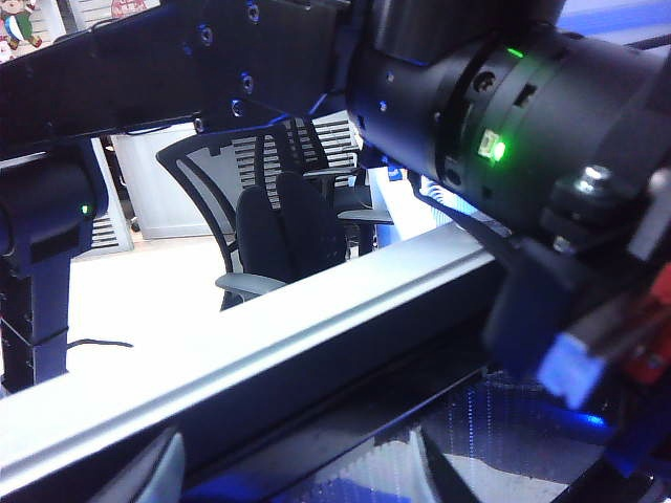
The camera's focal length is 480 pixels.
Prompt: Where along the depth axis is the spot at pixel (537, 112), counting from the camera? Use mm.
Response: 115 mm

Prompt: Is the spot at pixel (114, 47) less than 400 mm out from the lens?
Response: yes

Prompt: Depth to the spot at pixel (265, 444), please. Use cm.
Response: 11.4 cm

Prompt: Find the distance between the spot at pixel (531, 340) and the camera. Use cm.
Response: 6.2 cm

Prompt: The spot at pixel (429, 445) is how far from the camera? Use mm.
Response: 92 mm

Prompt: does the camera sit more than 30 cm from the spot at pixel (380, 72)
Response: no

